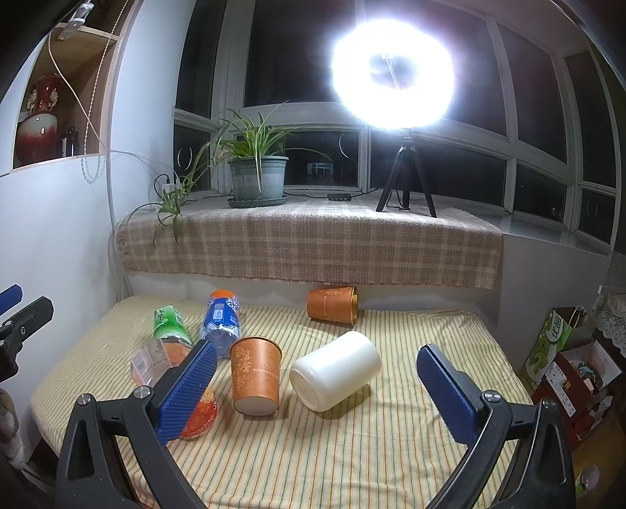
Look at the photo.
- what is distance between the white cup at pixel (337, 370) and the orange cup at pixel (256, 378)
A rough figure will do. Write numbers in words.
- Nine centimetres.
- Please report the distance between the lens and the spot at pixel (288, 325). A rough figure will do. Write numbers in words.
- Forty-four centimetres.
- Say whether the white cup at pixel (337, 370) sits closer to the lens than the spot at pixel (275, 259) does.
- Yes.
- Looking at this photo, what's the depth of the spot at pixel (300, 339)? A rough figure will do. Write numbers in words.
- Forty centimetres.
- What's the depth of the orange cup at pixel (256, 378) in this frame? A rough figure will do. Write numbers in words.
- Twenty-five centimetres.
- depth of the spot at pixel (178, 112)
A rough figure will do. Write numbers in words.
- Sixty-five centimetres.
